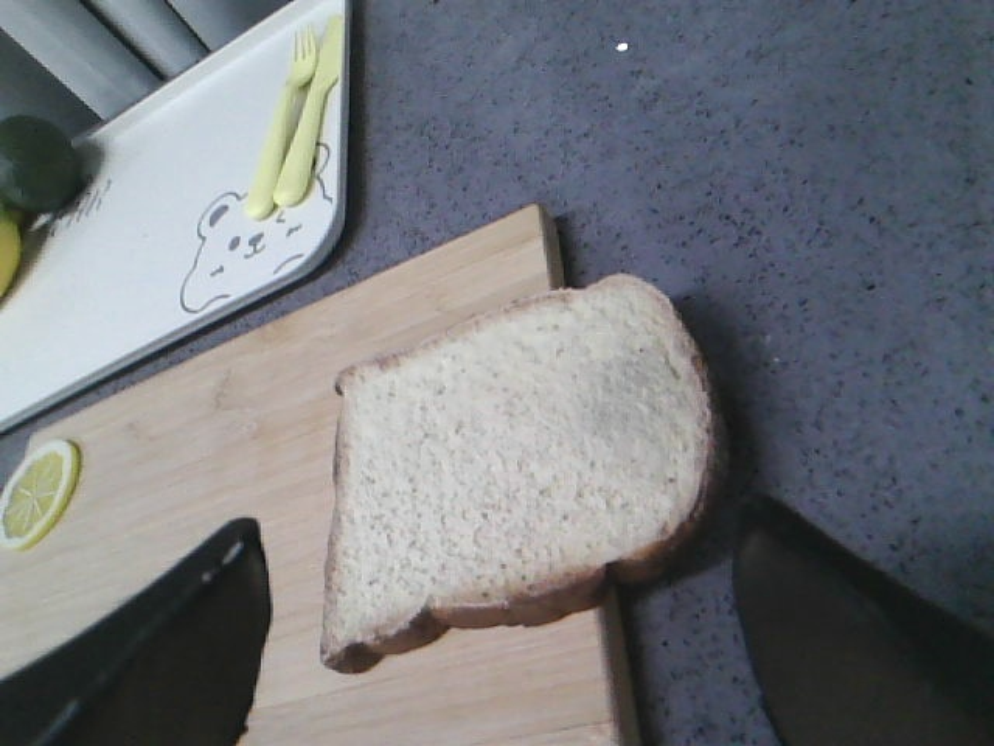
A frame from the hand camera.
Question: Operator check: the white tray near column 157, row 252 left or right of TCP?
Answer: Left for the white tray near column 157, row 252.

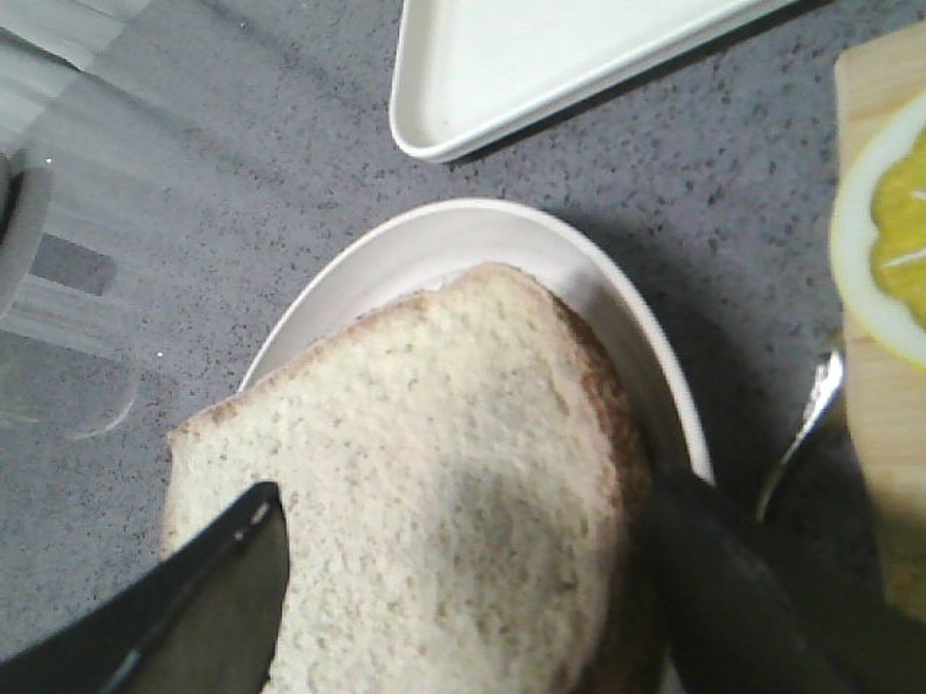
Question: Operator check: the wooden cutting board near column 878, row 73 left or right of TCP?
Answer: Right for the wooden cutting board near column 878, row 73.

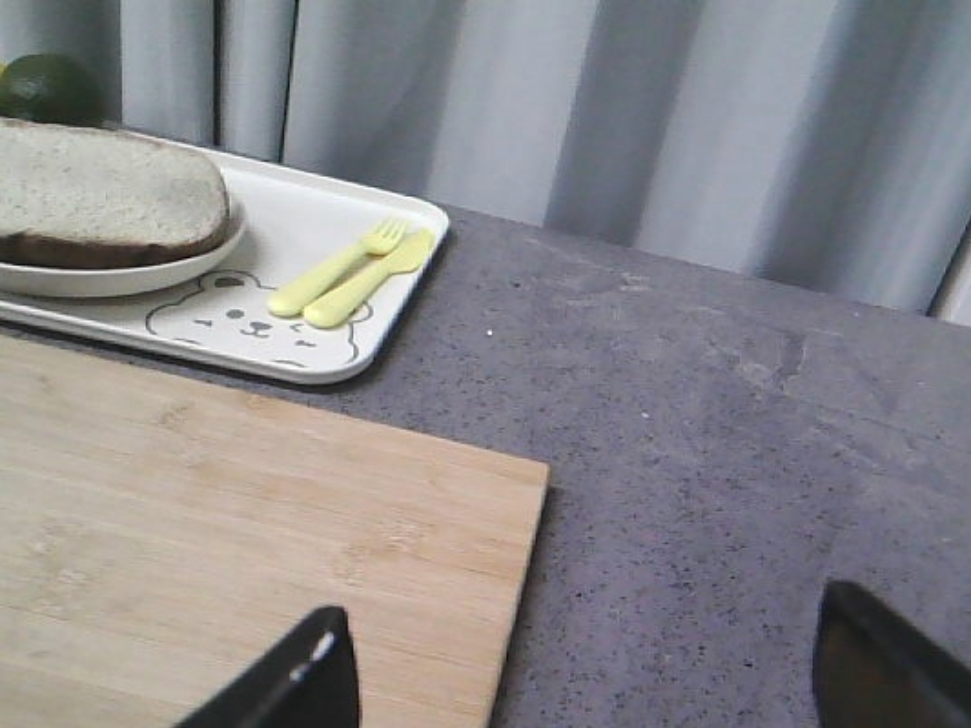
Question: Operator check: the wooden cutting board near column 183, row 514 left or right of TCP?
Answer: Left for the wooden cutting board near column 183, row 514.

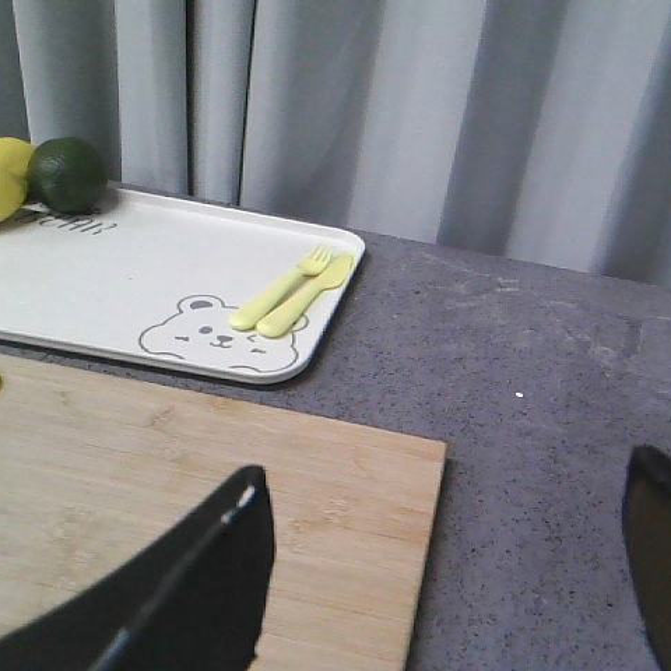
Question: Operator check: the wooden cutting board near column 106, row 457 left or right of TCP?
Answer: Left for the wooden cutting board near column 106, row 457.

